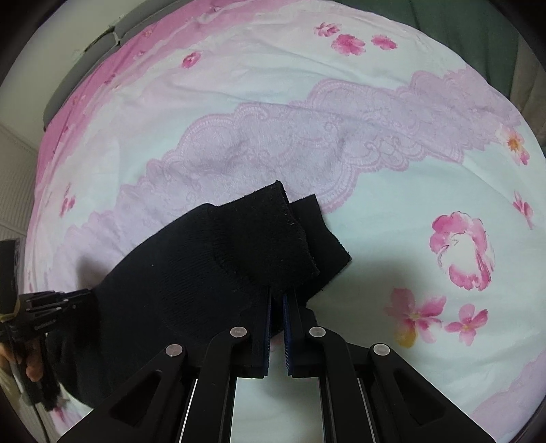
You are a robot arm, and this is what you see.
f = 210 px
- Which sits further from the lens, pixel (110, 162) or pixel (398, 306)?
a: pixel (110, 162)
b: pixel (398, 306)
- a
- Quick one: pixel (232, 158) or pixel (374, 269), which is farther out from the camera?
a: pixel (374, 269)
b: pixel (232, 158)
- b
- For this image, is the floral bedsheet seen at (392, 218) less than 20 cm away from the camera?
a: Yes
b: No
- a
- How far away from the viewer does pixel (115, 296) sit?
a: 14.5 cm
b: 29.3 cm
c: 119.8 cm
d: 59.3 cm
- a
